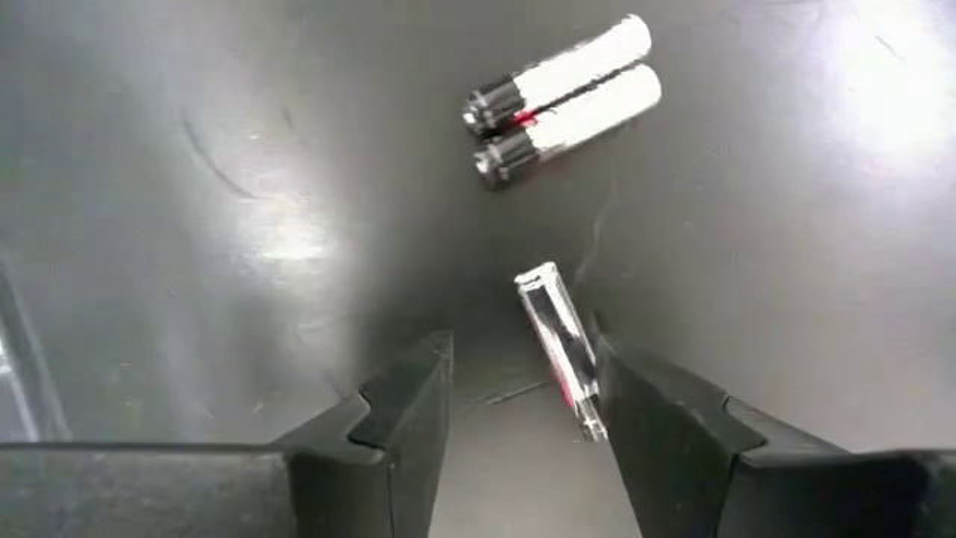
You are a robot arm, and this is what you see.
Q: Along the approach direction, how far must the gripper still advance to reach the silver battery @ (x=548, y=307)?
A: 1.4 centimeters
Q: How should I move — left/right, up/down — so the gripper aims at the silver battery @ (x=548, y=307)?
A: Right by 0.6 centimeters; up by 0.7 centimeters
